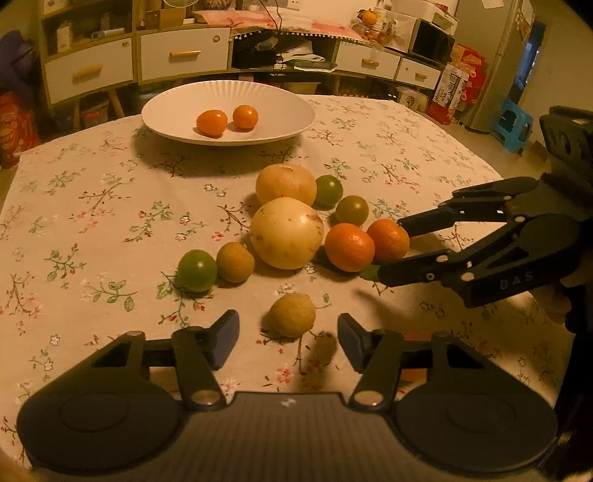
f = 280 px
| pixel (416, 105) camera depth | 1553 mm. |
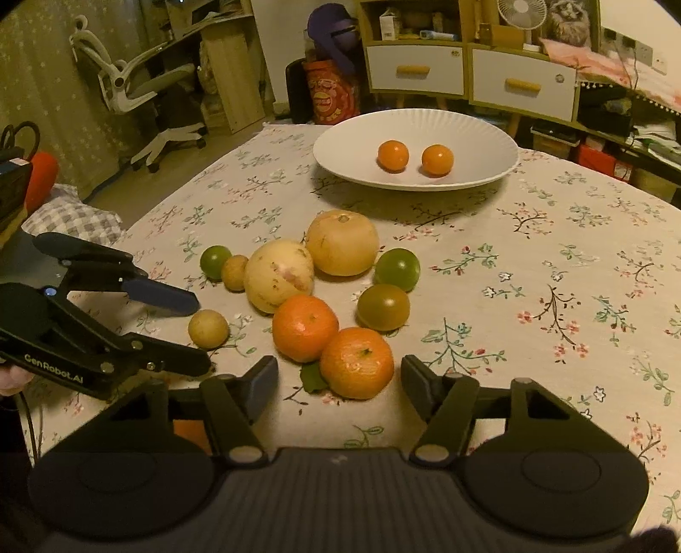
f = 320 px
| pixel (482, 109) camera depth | 941 mm. |
